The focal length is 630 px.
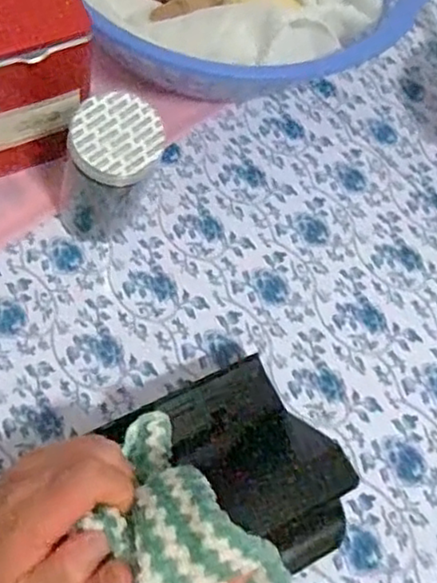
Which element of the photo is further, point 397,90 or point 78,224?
point 397,90

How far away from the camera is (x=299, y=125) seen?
54.0cm

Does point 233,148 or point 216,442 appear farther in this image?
point 233,148

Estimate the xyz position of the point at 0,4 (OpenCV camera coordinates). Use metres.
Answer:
(-0.134, -0.177, 0.354)

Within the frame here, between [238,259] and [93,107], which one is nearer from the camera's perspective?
[93,107]

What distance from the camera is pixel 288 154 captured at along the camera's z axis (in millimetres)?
529

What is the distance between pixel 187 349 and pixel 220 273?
0.202 feet

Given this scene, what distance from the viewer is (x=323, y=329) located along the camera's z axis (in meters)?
0.48

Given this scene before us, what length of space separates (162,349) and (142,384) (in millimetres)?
27

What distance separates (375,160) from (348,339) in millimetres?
159

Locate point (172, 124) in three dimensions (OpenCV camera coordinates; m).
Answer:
(-0.038, -0.137, 0.508)

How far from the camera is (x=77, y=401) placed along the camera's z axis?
0.42 m

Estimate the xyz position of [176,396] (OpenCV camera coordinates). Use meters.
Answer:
(-0.029, 0.063, 0.417)

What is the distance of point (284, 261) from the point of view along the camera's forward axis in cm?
49.0

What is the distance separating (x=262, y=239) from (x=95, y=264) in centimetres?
12.8

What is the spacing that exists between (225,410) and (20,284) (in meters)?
0.16

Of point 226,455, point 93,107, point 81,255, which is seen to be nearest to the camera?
point 93,107

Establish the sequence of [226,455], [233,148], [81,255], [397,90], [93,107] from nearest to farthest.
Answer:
1. [93,107]
2. [226,455]
3. [81,255]
4. [233,148]
5. [397,90]

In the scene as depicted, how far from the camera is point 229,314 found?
1.536ft

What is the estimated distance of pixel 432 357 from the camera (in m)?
0.49

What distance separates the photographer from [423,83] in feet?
1.94

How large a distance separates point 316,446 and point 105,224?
0.661ft

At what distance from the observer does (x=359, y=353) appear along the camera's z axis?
0.48 metres
